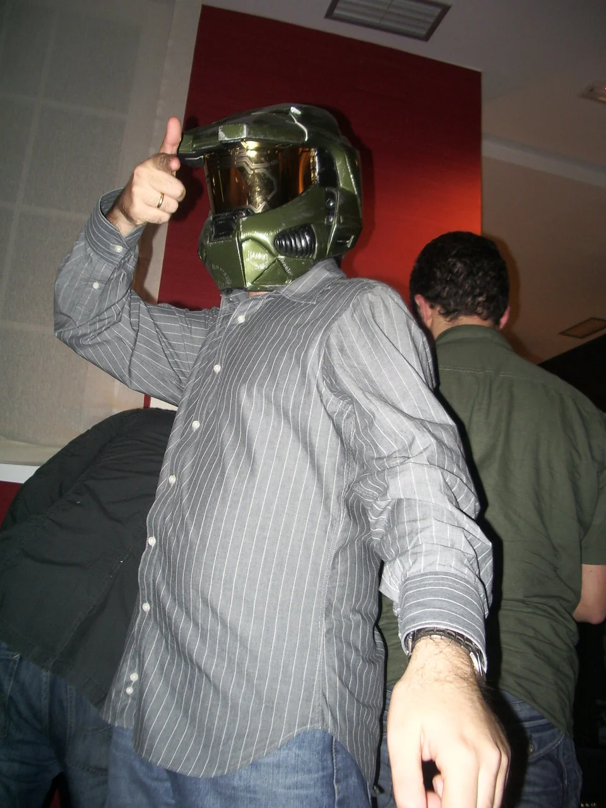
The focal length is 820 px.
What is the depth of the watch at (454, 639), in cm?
68.0
